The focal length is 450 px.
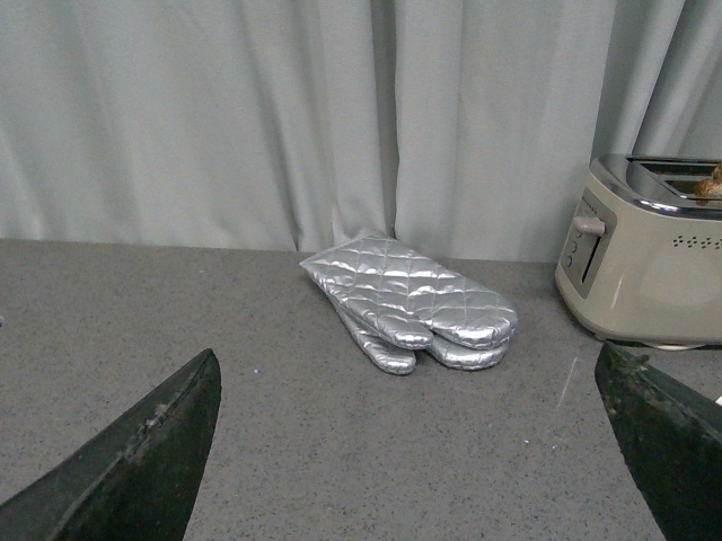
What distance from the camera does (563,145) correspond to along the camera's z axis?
58.6 centimetres

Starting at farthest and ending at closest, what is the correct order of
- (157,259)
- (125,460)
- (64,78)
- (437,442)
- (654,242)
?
(157,259) → (64,78) → (654,242) → (437,442) → (125,460)

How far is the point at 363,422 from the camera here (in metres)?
0.431

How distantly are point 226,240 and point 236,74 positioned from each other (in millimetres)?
249

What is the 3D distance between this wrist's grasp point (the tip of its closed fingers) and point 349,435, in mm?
341

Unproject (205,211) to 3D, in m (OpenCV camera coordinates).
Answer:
(-0.234, -0.100, 0.681)

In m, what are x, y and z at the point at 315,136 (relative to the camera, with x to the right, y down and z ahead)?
(-0.063, -0.195, 0.624)

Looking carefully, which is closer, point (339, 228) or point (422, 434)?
point (422, 434)

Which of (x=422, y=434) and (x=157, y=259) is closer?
(x=422, y=434)

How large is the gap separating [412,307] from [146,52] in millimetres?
459

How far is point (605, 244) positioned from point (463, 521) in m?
0.327

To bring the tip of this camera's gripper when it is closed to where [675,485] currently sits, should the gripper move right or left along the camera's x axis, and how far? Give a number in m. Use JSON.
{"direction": "right", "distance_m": 0.044}

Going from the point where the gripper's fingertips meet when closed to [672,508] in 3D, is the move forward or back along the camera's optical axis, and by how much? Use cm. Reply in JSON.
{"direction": "back", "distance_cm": 2.4}

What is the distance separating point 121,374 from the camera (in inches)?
18.63

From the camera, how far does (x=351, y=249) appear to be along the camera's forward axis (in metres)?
0.638

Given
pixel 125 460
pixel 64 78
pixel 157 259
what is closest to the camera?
pixel 125 460

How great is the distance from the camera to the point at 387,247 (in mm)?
641

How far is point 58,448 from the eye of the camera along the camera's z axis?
0.395 m

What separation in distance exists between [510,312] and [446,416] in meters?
0.144

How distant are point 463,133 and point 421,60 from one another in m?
0.114

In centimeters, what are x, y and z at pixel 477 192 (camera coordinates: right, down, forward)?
(16.7, -12.2, 64.3)

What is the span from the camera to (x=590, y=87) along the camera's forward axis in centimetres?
54.2

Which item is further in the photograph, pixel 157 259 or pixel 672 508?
pixel 157 259

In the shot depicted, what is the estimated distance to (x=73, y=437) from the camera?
0.405 m

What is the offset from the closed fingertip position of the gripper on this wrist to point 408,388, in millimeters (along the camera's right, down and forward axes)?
(40, 98, 370)

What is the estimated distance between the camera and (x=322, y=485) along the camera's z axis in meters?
0.373

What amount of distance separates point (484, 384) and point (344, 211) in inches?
12.71
